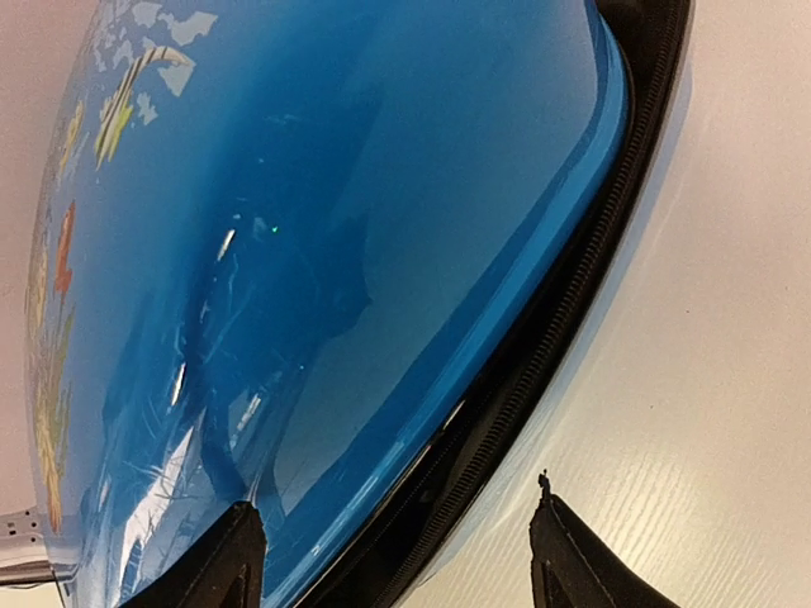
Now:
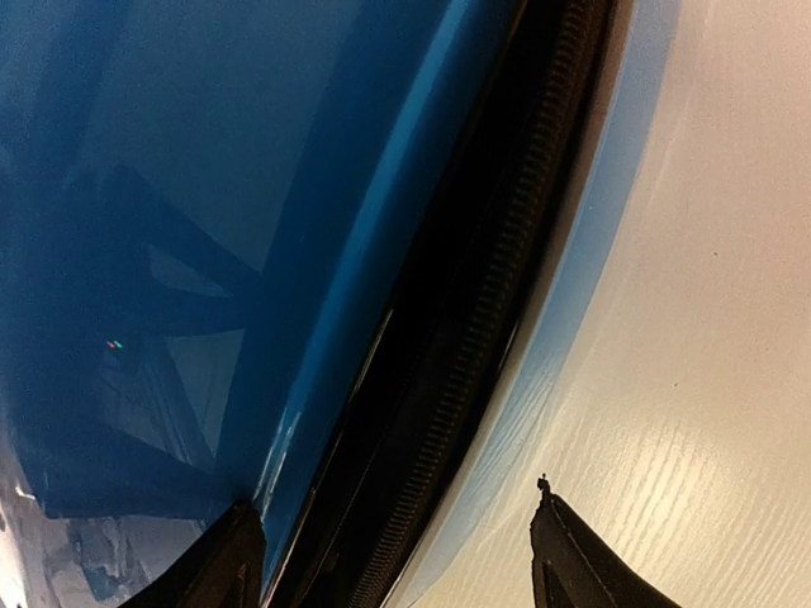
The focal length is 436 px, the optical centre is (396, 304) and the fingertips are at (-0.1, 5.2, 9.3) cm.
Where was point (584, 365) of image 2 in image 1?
[584, 386]
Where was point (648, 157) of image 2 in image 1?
[652, 219]
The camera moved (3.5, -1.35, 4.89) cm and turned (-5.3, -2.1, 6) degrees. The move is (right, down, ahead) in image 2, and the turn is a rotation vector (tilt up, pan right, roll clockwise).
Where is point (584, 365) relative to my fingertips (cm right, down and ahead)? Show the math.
Same point in image 1: (584, 386)
Lens distortion: large, but it mostly cancels out here
With the camera's turn undone = (584, 386) rotated by (5.3, 2.1, -6) degrees = (607, 325)
Parallax in y = 325 − 365 = -40 px
Pixels from centre = 325 − 304 = 21 px
Depth = (focal length × move down − pixels from centre × move ahead) ÷ parallax = (436 × (-1.35) − 21 × 4.89) ÷ (-40) = (-588.6 − 102.69) ÷ (-40) = -691.29 ÷ (-40) = 17.3 cm
Right of the camera ≈ 8.0 cm
Down from the camera ≈ 2.6 cm
Offset = (right, down, depth) − fingertips = (8.0, 2.6, 17.3) − (-0.1, 5.2, 9.3) = (8.1, -2.6, 8.0) cm
Would closing now pinch that exact spot? no
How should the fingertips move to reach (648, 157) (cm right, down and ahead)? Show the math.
Same point in image 1: (652, 219)
Lens distortion: too large to triangulate
Depth by eye ≈ 15.3 cm
Right of the camera ≈ 10.4 cm
Down from the camera ≈ -6.1 cm
Offset = (right, down, depth) − fingertips = (10.4, -6.1, 15.3) − (-0.1, 5.2, 9.3) = (10.5, -11.3, 6.0) cm
Would closing now pinch that exact spot? no
